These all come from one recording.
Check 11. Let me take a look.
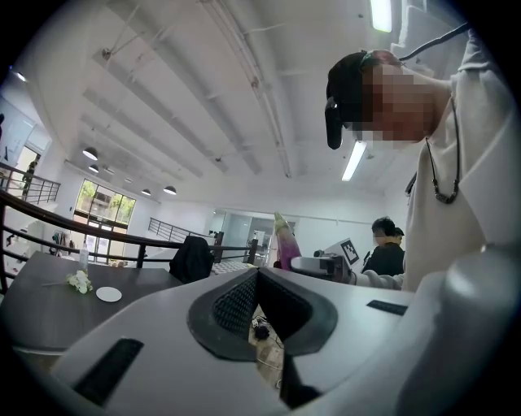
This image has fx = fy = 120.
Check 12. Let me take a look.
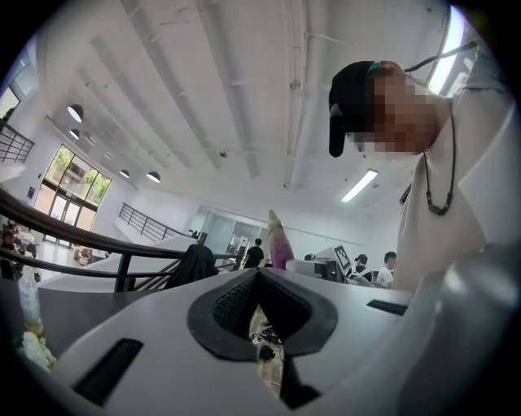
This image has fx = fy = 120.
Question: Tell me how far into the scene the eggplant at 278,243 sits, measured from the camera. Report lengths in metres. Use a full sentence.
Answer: The eggplant at 278,243 lies at roughly 0.2 m from the camera.

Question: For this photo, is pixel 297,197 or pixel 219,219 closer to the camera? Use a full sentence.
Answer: From the camera's viewpoint, the closer of pixel 297,197 and pixel 219,219 is pixel 297,197.

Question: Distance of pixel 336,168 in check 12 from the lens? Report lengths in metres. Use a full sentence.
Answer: Pixel 336,168 in check 12 has a depth from the camera of 2.6 m.

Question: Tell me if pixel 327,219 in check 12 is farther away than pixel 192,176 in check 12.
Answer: No.

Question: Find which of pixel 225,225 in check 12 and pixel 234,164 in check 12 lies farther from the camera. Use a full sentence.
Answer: Of pixel 225,225 in check 12 and pixel 234,164 in check 12, the camera is farther from pixel 225,225 in check 12.

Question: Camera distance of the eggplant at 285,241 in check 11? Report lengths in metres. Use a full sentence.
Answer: From the look of it, the eggplant at 285,241 in check 11 is 0.2 m from the camera.

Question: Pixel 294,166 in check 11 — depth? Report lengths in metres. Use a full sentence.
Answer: Seen from the camera, pixel 294,166 in check 11 lies at a depth of 3.3 m.

